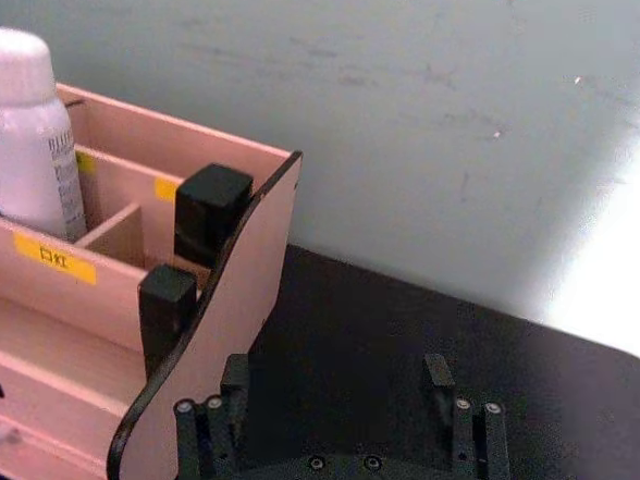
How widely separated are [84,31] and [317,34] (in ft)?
0.709

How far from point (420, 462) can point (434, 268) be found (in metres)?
0.189

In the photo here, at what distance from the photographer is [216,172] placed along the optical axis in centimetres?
21.9

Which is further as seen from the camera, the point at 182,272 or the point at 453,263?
the point at 453,263

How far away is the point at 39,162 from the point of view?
215 mm

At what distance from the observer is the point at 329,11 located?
31.6 centimetres

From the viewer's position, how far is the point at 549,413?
322mm

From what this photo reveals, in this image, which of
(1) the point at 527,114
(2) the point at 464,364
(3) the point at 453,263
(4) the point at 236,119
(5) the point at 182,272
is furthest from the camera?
(3) the point at 453,263

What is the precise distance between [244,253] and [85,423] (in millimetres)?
104

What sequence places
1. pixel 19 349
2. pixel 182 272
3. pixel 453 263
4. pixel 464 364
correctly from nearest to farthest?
pixel 182 272
pixel 19 349
pixel 464 364
pixel 453 263

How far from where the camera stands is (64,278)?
22.6 cm

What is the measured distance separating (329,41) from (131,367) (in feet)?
0.873

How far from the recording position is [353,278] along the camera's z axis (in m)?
0.402

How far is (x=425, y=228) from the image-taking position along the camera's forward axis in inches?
15.53

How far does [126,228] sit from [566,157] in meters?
0.322

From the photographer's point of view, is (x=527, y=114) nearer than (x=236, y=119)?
Yes

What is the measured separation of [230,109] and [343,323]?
8.34 inches

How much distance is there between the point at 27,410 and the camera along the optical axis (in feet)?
0.625

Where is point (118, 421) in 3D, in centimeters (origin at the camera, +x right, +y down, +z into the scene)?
(-8.0, 7.2, 16.9)

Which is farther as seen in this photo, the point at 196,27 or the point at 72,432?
the point at 196,27

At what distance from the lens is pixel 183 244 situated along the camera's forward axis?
217 mm

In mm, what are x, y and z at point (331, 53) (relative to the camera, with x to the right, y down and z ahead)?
(9, -146, 332)

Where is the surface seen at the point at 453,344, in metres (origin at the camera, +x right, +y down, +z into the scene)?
(0.111, 0.087, 0.358)
